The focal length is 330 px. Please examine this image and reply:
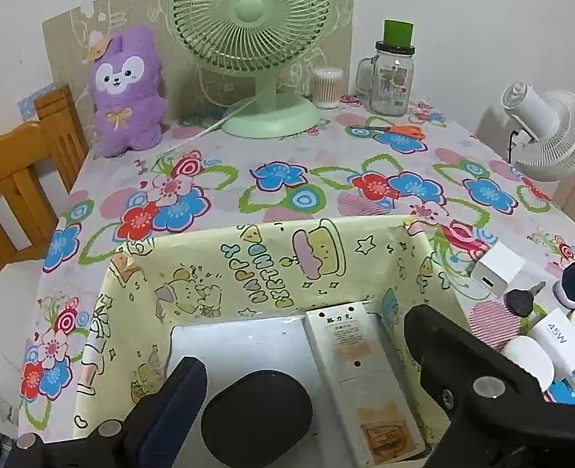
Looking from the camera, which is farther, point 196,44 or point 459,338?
point 196,44

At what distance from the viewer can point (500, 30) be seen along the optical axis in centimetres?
61.0

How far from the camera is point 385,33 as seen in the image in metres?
0.485

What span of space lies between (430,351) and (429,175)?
387 mm

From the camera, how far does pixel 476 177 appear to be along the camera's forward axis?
41.7 centimetres

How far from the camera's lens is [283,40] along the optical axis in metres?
0.379

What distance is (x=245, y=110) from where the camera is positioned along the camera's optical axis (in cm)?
53.9

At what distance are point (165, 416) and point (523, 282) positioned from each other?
0.340 m

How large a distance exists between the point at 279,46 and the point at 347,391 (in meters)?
0.406

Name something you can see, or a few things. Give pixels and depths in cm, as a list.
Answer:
- black round case (259, 425): 17.0 cm
- white remote (363, 380): 18.7 cm
- yellow cartoon-print box (264, 256): 20.7 cm

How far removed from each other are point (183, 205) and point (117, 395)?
0.888 ft

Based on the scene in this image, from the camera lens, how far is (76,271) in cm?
31.3

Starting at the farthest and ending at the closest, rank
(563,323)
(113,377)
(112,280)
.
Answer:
(563,323), (112,280), (113,377)

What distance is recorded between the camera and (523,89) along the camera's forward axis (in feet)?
1.959

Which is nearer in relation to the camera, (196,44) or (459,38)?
(196,44)

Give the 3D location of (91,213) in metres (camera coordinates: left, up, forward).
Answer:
(0.265, 0.035, 0.389)

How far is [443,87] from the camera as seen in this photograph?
708 millimetres

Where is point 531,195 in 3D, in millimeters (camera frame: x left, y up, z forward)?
(-359, 69, 391)
